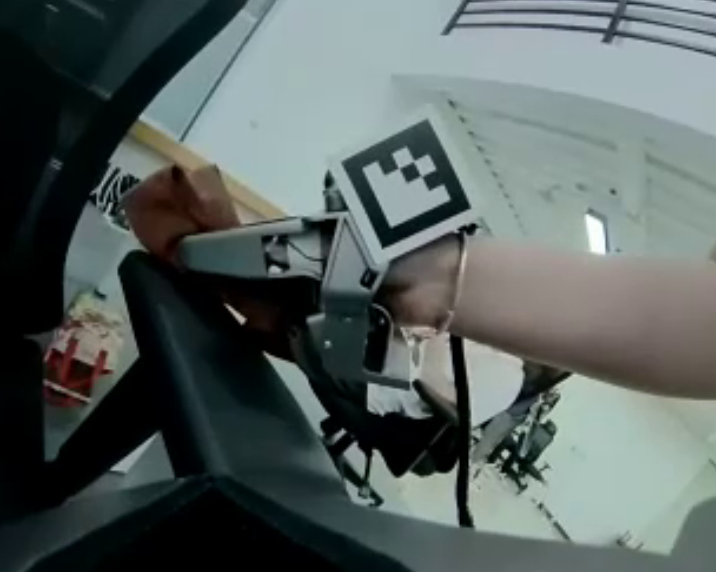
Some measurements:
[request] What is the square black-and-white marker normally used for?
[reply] It is normally used to help a camera track position and orientation.
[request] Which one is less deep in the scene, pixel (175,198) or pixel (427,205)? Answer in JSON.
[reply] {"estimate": "pixel (427,205)"}
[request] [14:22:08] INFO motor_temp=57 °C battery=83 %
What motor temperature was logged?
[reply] The logged motor temperature was 57 °C.
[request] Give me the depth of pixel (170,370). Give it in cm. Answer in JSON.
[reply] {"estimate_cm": 15.0}
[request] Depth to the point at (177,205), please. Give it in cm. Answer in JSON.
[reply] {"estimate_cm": 23.0}
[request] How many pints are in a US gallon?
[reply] 8 pints
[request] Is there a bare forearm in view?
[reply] Yes, a bare forearm reaches in from the right.
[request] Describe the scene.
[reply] A bare forearm reaches in from the right toward a grey gripper-like device with a square black-and-white marker on it. The device is next to something reddish-brown, and dark structures frame the left and bottom of the view. Behind them is a bright room with pale walls, a railing and some clutter.
